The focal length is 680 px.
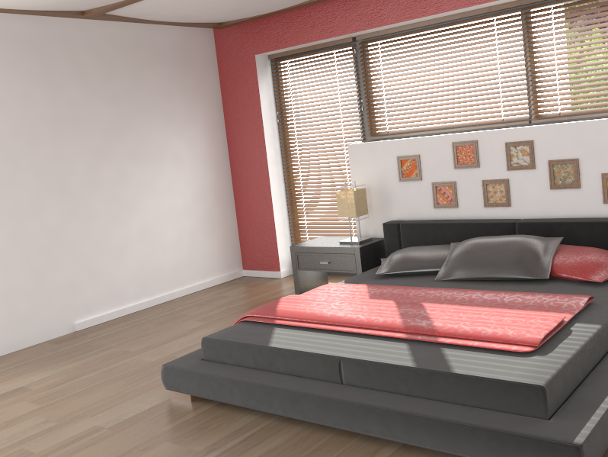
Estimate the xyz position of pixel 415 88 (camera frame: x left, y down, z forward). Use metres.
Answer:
(-0.91, -1.13, 5.44)

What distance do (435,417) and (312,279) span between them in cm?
319

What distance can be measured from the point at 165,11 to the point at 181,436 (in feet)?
10.5

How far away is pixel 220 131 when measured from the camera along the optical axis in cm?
654

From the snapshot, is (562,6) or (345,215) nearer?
(562,6)

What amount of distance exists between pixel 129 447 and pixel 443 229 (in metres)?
2.79

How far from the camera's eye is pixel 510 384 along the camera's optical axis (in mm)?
2552

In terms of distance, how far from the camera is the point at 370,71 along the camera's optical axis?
18.6ft

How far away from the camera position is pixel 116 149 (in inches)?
221

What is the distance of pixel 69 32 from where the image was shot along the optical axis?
5277mm

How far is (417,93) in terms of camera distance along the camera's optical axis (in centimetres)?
543

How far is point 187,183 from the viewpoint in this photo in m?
6.22

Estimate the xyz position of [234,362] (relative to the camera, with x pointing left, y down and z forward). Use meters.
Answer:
(0.36, 0.69, 3.49)

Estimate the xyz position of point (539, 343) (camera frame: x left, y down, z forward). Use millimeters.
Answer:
(-980, 479, 2828)

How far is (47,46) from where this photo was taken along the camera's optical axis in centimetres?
514

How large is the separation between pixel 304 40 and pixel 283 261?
2.07m

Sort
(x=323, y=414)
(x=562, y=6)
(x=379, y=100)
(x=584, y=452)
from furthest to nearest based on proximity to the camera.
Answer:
1. (x=379, y=100)
2. (x=562, y=6)
3. (x=323, y=414)
4. (x=584, y=452)

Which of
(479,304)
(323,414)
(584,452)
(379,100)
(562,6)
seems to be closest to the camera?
(584,452)

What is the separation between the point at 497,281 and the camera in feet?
13.4

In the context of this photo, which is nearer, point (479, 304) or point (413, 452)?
point (413, 452)

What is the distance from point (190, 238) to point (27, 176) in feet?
5.44

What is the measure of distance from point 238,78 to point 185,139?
78cm

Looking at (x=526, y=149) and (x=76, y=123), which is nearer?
(x=526, y=149)
